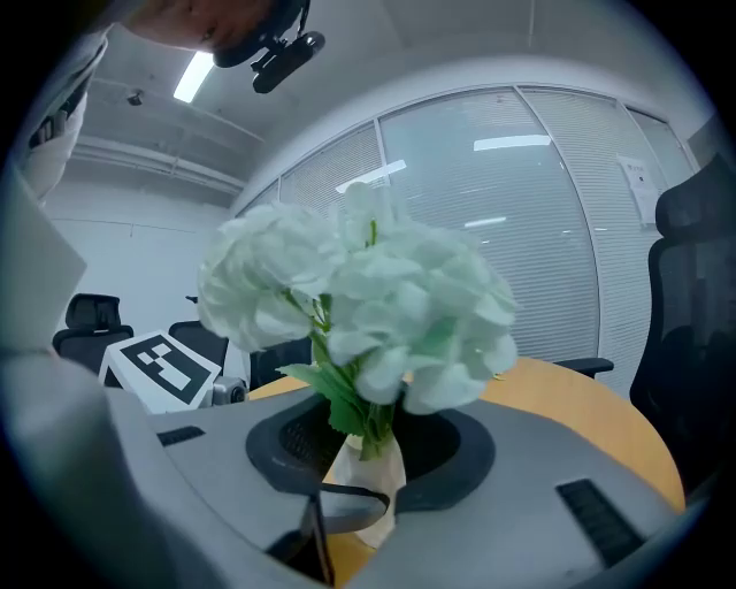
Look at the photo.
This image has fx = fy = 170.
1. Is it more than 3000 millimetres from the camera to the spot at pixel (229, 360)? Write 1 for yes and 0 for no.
0
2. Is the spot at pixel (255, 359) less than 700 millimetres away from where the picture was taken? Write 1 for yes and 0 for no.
0
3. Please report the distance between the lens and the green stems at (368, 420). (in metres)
about 0.088 metres
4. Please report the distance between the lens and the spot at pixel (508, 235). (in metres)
about 0.707 metres
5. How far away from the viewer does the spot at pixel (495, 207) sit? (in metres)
about 0.728 metres
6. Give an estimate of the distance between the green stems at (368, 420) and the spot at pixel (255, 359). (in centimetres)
about 130.1 centimetres
